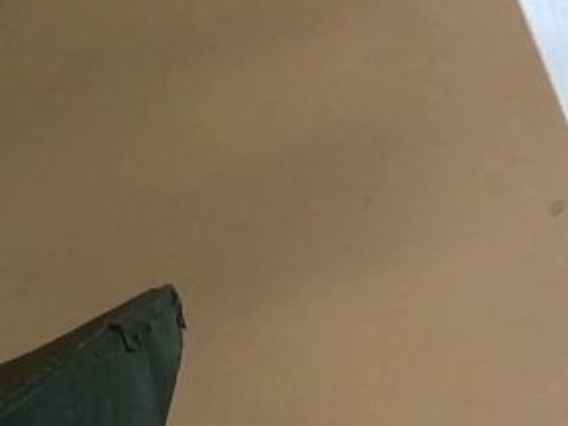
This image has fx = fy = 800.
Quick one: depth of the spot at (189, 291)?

27.1 centimeters

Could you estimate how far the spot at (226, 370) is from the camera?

28.0 centimeters

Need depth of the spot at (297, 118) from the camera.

25.2 centimeters

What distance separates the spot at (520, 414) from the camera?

28.9 centimeters

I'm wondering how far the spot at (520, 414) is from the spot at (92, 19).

20.1 centimeters

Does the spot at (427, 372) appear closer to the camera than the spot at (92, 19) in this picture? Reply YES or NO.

NO

